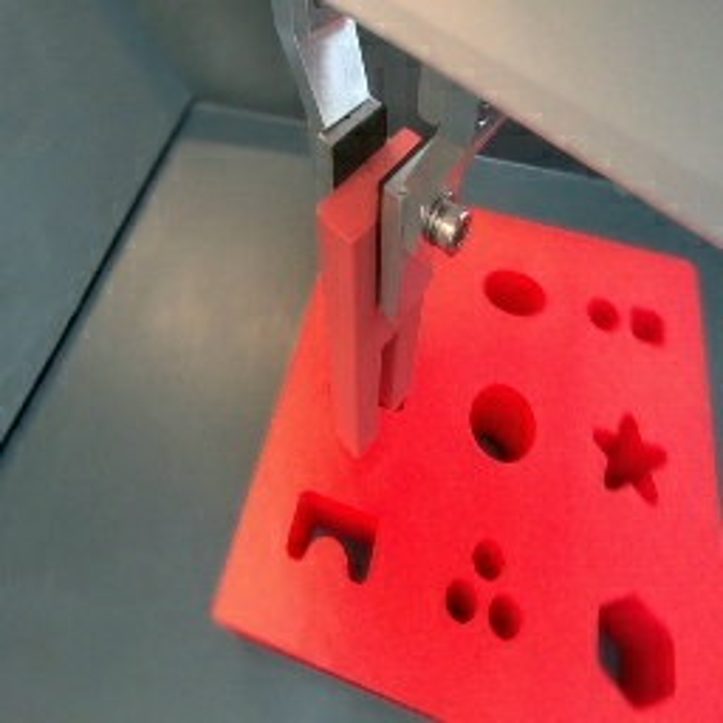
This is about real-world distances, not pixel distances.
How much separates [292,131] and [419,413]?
272 mm

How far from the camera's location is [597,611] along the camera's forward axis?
202mm

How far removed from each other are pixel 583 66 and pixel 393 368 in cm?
13.0

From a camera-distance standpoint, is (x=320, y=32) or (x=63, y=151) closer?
(x=320, y=32)

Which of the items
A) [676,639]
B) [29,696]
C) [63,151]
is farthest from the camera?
[63,151]

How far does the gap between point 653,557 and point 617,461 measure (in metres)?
0.049

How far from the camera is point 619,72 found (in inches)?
2.40

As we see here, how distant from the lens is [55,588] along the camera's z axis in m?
0.261

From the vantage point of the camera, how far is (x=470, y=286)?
0.909 ft

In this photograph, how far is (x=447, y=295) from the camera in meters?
0.275

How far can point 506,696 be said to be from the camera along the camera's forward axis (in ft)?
0.622

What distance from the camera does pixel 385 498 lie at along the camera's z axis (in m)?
0.226

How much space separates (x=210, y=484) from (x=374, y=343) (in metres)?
0.173

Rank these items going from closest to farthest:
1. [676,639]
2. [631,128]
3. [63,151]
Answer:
[631,128]
[676,639]
[63,151]

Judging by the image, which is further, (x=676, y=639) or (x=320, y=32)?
(x=676, y=639)

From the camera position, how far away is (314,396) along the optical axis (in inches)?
9.85

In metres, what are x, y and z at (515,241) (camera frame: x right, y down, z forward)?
(0.107, -0.059, 0.290)

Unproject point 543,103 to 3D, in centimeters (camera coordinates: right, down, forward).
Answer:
(3.0, -3.1, 6.9)

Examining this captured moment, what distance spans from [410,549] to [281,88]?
34.0 centimetres

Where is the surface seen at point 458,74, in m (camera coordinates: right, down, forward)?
(0.019, -0.038, 0.077)

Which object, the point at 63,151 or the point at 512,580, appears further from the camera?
the point at 63,151

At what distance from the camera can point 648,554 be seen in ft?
0.690

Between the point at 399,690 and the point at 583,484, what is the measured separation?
0.120 m
